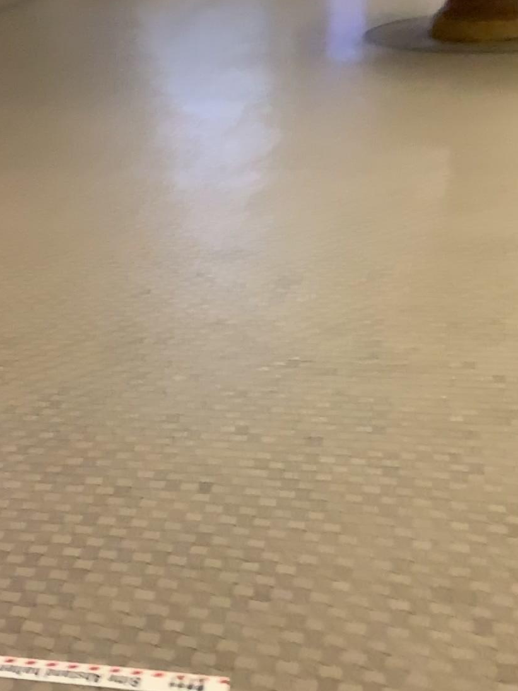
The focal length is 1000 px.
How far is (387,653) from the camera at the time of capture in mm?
1858

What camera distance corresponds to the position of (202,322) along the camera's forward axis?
323cm

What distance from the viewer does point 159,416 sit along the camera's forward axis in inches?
106

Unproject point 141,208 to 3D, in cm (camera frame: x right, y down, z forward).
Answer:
(-51, -59, 428)

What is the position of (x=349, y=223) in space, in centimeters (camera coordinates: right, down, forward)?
(36, -50, 402)

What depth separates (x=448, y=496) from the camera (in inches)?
90.6

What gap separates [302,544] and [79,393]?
3.09 ft

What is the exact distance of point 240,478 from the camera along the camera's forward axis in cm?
240

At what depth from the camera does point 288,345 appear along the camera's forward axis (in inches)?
120

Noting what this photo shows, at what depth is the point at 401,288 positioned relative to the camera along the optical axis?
11.2ft

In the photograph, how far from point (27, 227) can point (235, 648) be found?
265cm

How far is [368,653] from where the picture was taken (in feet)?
6.11

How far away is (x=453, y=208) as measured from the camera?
413cm

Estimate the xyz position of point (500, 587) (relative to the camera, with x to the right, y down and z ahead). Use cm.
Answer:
(49, 48, 201)
